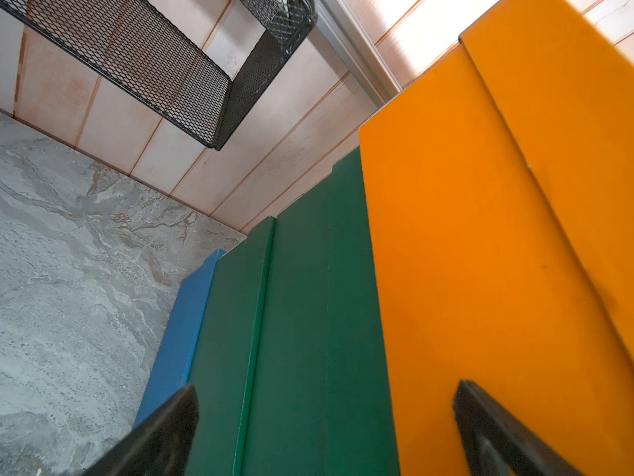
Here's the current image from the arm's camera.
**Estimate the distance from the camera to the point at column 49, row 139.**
approximately 38.3 cm

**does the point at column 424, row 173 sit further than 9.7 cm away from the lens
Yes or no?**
yes

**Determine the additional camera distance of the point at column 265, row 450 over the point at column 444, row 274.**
approximately 5.7 cm

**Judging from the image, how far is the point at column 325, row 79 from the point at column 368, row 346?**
approximately 32.5 cm

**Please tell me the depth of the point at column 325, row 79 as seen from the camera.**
approximately 35.0 cm

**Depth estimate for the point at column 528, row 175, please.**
approximately 9.8 cm

